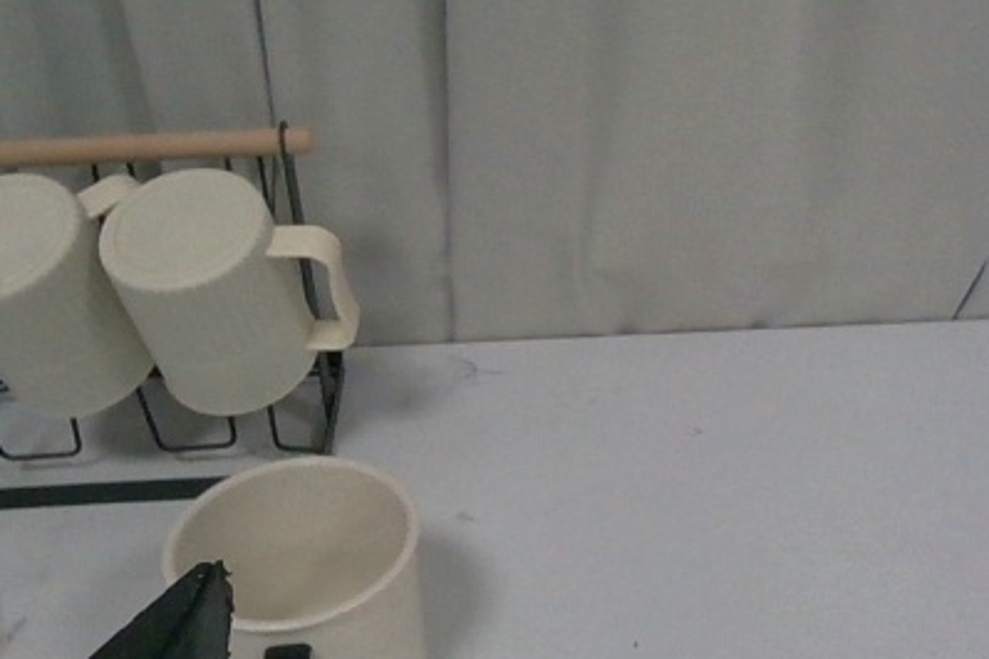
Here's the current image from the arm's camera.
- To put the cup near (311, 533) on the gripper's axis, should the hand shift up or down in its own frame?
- For pointing at the cup near (311, 533), the required vertical shift in gripper coordinates is down.
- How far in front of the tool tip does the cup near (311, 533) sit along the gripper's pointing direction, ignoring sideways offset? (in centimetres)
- It's 25.2 centimetres.
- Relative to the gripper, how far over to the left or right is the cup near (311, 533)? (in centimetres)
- For the cup near (311, 533): 9.6 centimetres to the left.
